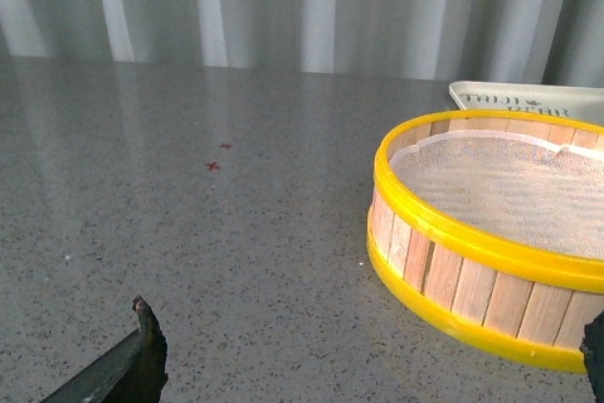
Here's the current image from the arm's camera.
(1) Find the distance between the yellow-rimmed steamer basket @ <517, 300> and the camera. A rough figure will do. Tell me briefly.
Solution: From the lens, the yellow-rimmed steamer basket @ <517, 300> is about 25 centimeters away.
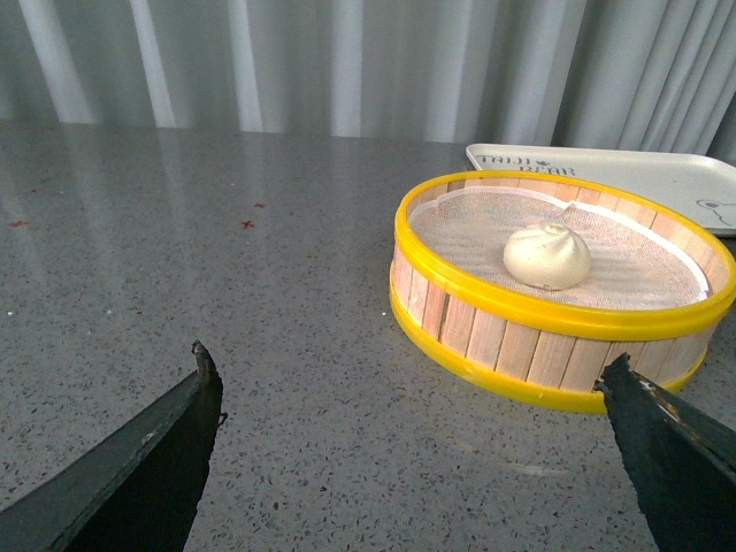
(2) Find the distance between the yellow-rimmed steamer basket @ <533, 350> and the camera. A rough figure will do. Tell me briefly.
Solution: From the lens, the yellow-rimmed steamer basket @ <533, 350> is about 24 centimeters away.
